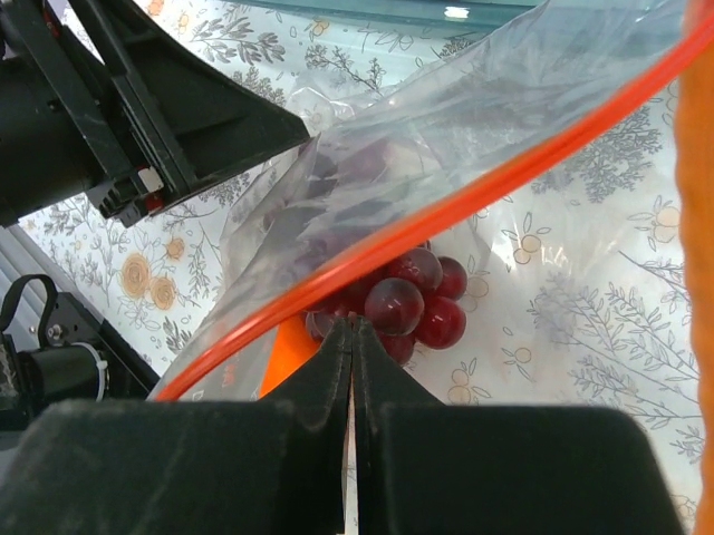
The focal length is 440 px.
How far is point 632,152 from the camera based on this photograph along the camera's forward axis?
0.21 meters

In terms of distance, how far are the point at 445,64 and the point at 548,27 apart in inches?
2.17

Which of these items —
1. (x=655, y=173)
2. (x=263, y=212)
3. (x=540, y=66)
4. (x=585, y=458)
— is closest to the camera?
(x=585, y=458)

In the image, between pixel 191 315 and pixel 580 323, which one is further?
pixel 191 315

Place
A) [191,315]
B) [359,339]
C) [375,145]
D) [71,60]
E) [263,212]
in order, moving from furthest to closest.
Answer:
[191,315] → [263,212] → [375,145] → [71,60] → [359,339]

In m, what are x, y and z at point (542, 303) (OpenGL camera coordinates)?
(0.096, -0.016, -0.225)

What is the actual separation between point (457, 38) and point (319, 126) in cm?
10.2

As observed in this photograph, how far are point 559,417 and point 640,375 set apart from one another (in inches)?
8.26

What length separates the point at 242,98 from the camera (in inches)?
8.13

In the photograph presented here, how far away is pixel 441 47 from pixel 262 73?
0.14 metres

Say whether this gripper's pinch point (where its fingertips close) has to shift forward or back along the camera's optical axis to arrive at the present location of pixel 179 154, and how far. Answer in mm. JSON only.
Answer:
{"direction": "forward", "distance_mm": 25}

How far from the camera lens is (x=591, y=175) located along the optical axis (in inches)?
8.53

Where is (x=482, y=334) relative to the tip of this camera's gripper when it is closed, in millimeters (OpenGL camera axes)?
(70, -15, -90)

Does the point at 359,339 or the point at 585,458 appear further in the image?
the point at 359,339

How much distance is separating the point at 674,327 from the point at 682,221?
0.05 m

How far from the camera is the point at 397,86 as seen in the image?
26.9 centimetres

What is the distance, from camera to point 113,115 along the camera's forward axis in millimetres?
181

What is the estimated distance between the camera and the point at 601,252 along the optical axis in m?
0.21

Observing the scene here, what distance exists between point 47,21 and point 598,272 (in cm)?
26.5

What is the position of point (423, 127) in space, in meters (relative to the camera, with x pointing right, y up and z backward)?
(0.039, 0.085, -0.258)

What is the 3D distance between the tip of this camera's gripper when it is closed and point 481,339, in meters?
0.12

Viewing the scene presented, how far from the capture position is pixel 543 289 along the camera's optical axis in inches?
8.87

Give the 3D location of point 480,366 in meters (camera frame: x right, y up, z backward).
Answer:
(0.067, -0.051, -0.239)

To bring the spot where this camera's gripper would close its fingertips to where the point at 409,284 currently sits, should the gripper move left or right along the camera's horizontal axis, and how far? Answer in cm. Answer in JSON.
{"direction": "right", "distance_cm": 2.3}

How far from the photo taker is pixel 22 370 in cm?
33.0

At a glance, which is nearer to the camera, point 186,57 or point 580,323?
point 186,57

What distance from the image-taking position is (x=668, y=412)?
0.649 feet
